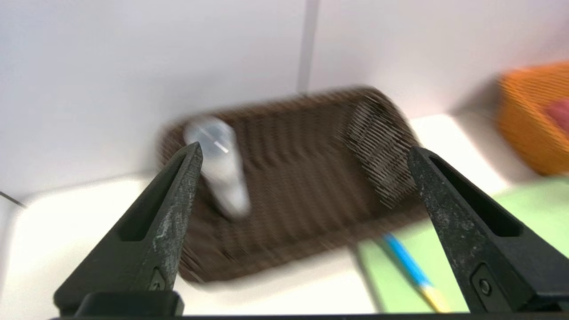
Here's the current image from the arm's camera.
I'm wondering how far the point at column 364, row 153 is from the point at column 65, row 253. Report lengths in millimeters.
421mm
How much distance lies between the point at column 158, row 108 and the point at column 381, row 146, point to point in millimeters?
291mm
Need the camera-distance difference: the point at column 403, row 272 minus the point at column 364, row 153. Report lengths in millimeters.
-68mm
